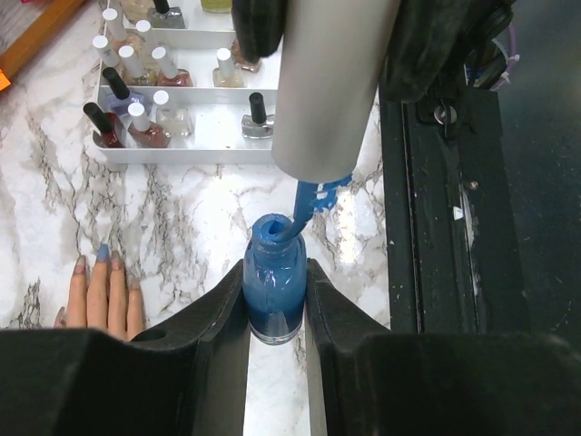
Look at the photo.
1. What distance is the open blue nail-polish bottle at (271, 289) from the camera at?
Maybe 10.4 cm.
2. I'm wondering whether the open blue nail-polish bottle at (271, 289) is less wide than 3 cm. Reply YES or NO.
YES
